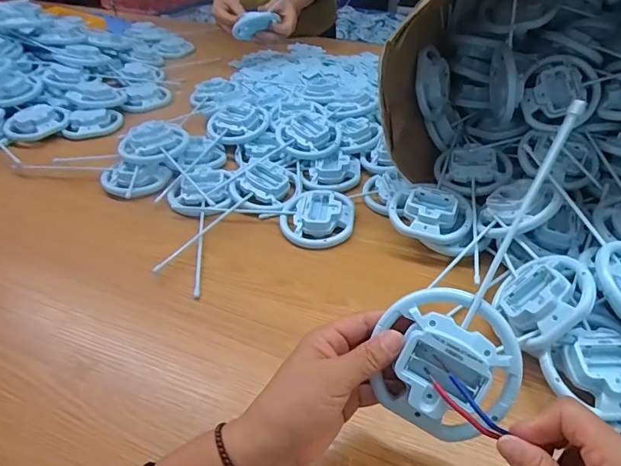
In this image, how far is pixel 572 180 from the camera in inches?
21.61

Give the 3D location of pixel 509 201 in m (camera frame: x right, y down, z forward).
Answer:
(0.235, -0.038, 0.490)

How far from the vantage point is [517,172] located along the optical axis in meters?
0.584

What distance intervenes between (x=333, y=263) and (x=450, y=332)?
0.272m

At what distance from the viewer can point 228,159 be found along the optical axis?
76.5 centimetres

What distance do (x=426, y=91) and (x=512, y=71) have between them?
11.4 centimetres

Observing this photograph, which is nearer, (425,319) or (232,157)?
(425,319)

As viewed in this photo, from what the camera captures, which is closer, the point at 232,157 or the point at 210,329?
the point at 210,329

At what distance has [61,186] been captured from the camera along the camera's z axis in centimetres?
81.7

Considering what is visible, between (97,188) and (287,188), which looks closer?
(287,188)

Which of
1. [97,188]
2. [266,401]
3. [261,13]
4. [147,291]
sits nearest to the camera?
[266,401]

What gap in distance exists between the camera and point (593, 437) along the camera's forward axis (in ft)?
0.721

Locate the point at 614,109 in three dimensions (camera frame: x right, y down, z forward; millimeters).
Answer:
(403, -164, 540)

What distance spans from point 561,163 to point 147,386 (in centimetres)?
55.7

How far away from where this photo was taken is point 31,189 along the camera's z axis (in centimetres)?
83.0

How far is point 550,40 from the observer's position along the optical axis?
59.2 centimetres

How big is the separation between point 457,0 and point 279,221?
17.15 inches

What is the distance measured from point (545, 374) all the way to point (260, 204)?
426mm

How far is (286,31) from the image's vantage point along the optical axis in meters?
1.009

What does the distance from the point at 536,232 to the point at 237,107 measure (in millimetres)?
535

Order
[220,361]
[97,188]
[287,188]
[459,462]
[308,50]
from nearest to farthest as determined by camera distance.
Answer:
1. [459,462]
2. [220,361]
3. [287,188]
4. [97,188]
5. [308,50]

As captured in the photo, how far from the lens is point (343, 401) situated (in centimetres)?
28.6

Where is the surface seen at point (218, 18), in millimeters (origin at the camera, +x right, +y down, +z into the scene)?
(-210, -495, 1022)
